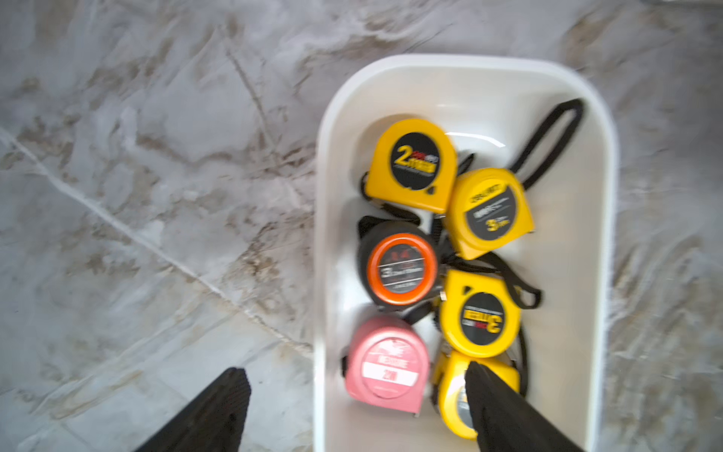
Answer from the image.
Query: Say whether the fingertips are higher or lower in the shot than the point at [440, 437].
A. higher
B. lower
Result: A
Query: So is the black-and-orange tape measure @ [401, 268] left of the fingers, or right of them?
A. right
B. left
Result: A
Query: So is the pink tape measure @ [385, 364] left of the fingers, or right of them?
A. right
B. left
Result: A
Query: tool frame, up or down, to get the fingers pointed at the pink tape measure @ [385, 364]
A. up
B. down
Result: B
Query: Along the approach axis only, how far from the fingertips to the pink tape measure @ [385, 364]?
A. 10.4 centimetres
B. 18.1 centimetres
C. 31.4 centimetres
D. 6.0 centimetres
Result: D
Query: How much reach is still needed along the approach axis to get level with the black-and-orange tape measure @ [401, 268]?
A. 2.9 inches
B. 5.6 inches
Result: A
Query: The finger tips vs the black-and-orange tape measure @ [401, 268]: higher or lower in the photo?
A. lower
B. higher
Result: A
